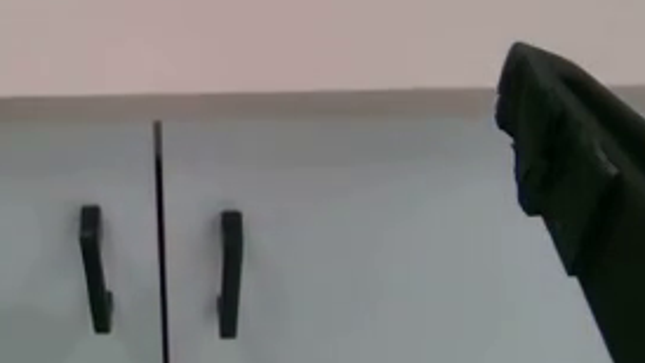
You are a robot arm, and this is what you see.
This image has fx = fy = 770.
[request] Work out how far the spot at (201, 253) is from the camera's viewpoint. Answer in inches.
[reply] approx. 18.4 inches
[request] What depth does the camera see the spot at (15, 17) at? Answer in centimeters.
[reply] approx. 37.0 centimeters
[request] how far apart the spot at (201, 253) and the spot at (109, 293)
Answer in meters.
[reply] approx. 0.061 meters
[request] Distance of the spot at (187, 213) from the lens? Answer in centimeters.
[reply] approx. 43.7 centimeters
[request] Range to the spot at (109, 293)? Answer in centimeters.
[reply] approx. 45.9 centimeters
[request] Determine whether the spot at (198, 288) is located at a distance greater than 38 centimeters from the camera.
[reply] yes
